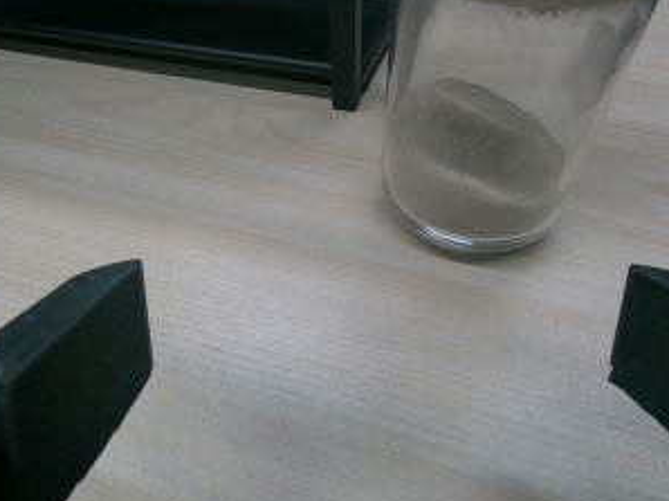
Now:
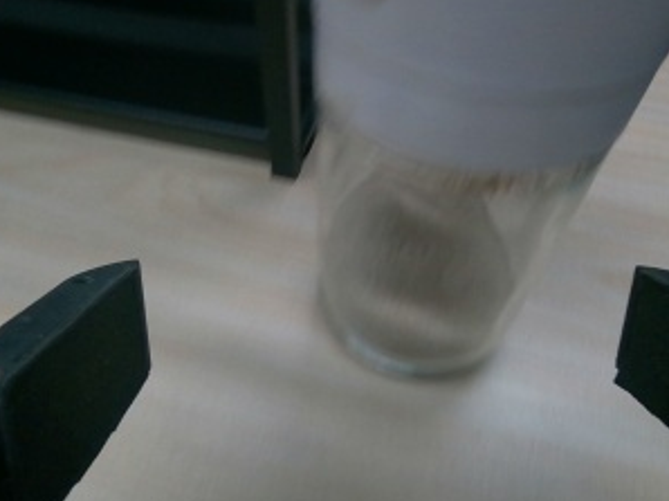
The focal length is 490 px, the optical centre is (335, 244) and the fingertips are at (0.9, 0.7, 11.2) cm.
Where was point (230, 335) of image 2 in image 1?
[297, 227]
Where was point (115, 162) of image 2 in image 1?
[192, 98]
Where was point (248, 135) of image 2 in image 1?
[314, 69]
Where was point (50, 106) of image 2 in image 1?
[134, 52]
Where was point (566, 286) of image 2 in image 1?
[620, 194]
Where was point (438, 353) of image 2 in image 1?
[497, 228]
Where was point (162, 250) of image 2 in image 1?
[235, 163]
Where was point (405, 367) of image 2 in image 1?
[463, 243]
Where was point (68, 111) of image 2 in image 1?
[150, 56]
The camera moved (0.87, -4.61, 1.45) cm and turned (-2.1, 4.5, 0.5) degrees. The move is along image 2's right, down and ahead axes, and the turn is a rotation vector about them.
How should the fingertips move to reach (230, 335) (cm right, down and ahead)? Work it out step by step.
Match in image 1: (297, 227)
Lens distortion: small
Without the rotation = (297, 227) rotated by (2.1, -4.5, -0.5) degrees = (258, 209)
Shift in y = 209 - 335 = -126 px
Pixels from centre = 209 - 244 = -35 px
Depth = (focal length · move down - pixels from centre · move ahead) / shift = (490 · (-4.61) - (-35) · 1.45) / (-126) = (-2258.9 - (-50.75)) / (-126) = -2208.15 / (-126) = 17.5 cm
Right of the camera = (x - centre x) · depth / focal length = (230 - 335) · 17.5 / 490 = -3.8 cm
Down from the camera = (y - centre y) · depth / focal length = (335 - 244) · 17.5 / 490 = 3.2 cm
Offset = (right, down, depth) - fingertips = (-3.8, 3.2, 17.5) - (0.9, 0.7, 11.2) = (-4.7, 2.5, 6.3) cm
Between the fingers? no
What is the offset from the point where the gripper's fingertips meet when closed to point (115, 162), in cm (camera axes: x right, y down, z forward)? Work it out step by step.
Match in image 1: (192, 98)
Lens distortion: small
Without the rotation = (192, 98) rotated by (2.1, -4.5, -0.5) degrees = (146, 75)
Shift in y = 75 - 162 = -87 px
Pixels from centre = 75 - 244 = -169 px
Depth = (focal length · move down - pixels from centre · move ahead) / shift = (490 · (-4.61) - (-169) · 1.45) / (-87) = (-2258.9 - (-245.05)) / (-87) = -2013.85 / (-87) = 23.1 cm
Right of the camera = (x - centre x) · depth / focal length = (115 - 335) · 23.1 / 490 = -10.4 cm
Down from the camera = (y - centre y) · depth / focal length = (162 - 244) · 23.1 / 490 = -3.9 cm
Offset = (right, down, depth) - fingertips = (-10.4, -3.9, 23.1) - (0.9, 0.7, 11.2) = (-11.3, -4.6, 11.9) cm
Between the fingers? no
